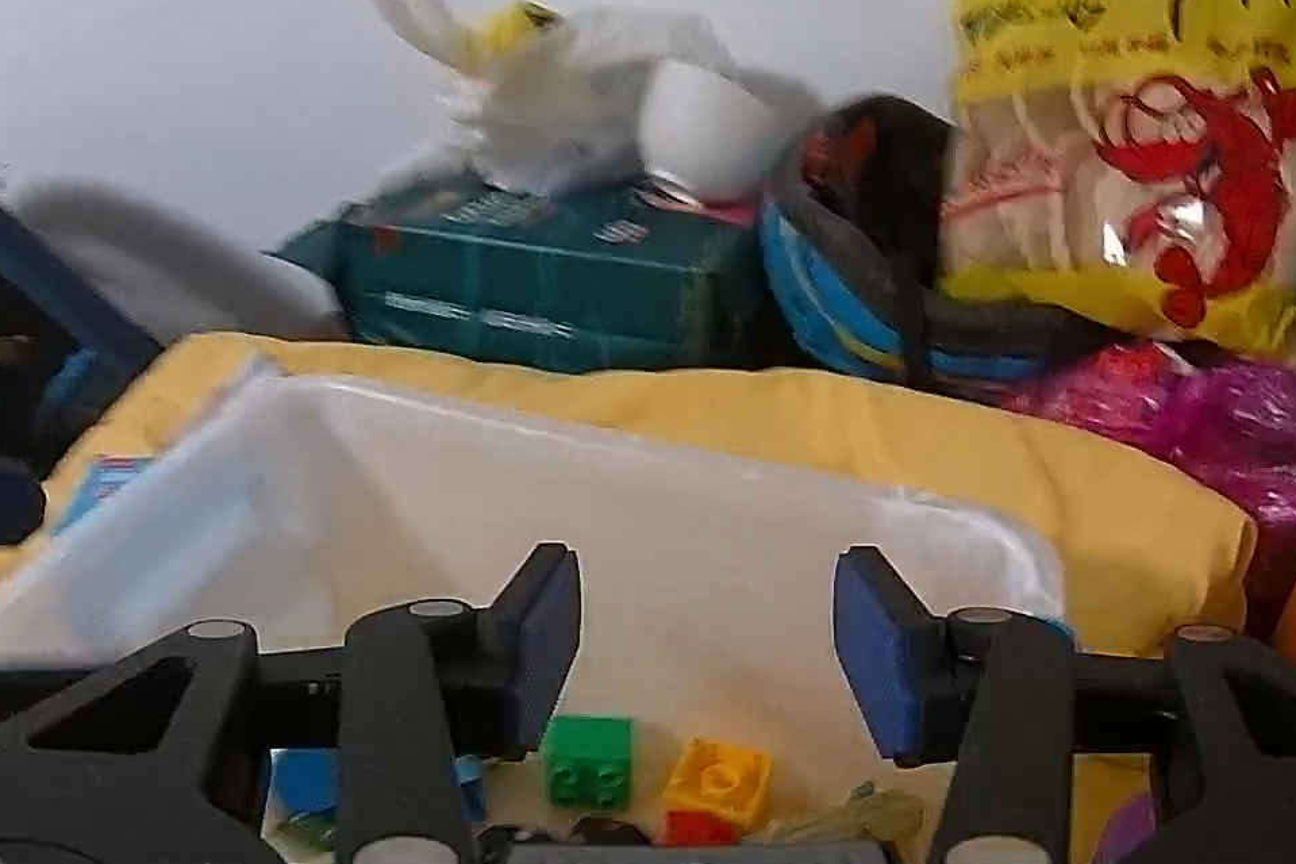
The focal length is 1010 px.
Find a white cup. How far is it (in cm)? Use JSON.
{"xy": [708, 129], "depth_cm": 61.8}
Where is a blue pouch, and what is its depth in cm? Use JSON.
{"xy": [857, 304], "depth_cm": 53.0}
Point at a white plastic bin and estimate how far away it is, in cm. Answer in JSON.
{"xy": [506, 494], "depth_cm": 33.5}
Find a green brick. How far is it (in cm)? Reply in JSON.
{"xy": [589, 760], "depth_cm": 33.1}
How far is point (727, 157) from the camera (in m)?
0.625
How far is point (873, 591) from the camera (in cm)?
11.7
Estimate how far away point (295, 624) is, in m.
0.350
